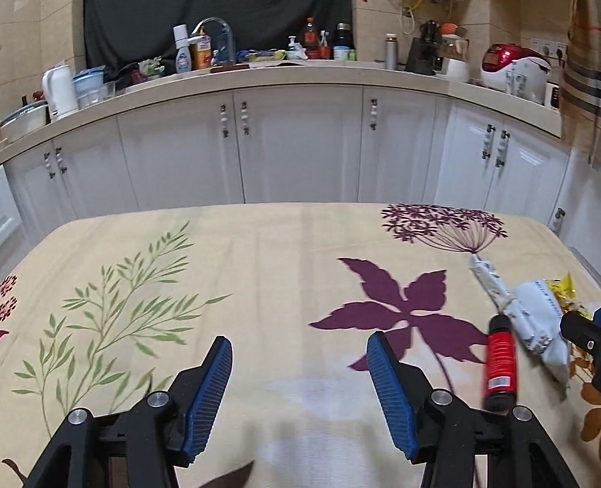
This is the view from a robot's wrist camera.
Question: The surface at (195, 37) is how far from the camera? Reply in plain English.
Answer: Its depth is about 94.9 cm.

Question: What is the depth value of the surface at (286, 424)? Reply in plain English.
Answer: About 13.8 cm from the camera.

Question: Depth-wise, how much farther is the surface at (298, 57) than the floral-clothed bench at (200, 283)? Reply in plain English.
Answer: It's 103.0 cm farther away.

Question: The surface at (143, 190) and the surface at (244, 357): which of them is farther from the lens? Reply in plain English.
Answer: I'd go with the surface at (143, 190).

